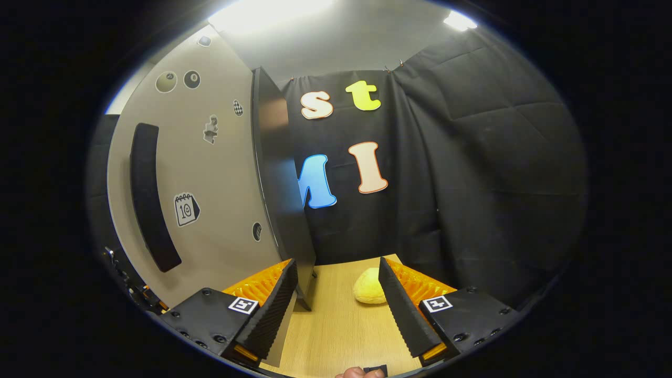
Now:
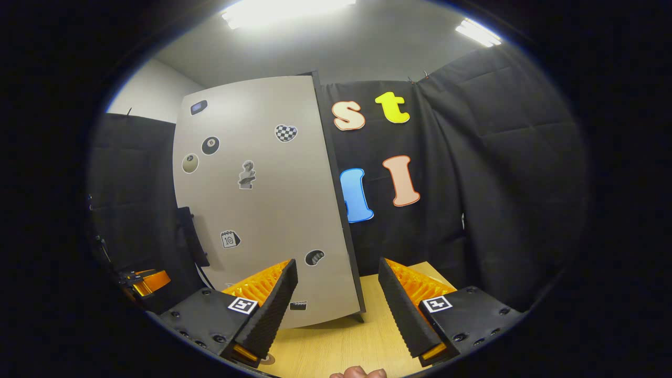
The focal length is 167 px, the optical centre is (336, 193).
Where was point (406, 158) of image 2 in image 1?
[373, 145]
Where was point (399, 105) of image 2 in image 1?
[370, 93]
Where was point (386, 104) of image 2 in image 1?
[356, 93]
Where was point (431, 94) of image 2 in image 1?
[404, 81]
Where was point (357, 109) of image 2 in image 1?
[326, 98]
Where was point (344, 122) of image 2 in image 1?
[311, 111]
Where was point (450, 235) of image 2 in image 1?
[423, 226]
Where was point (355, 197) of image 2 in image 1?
[318, 183]
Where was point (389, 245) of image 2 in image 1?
[354, 234]
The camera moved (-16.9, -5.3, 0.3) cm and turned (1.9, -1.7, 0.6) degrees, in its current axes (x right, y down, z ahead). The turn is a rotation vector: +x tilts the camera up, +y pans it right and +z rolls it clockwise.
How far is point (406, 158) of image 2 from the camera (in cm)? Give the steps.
Same point in image 1: (373, 145)
Lens distortion: too large to triangulate
Depth ≈ 88.1 cm
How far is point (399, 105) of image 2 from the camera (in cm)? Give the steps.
Same point in image 1: (370, 93)
Lens distortion: too large to triangulate
Depth ≈ 90.2 cm
